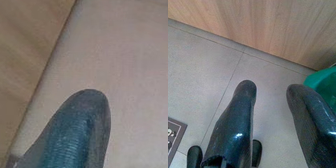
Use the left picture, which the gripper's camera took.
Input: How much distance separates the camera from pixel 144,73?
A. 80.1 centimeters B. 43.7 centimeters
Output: A.
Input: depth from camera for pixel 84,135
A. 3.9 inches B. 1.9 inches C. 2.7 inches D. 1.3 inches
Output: C.
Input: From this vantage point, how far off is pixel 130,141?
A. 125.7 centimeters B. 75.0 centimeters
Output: B.
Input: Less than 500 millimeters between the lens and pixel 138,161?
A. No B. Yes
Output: A.
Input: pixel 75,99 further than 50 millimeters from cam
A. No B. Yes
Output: B.
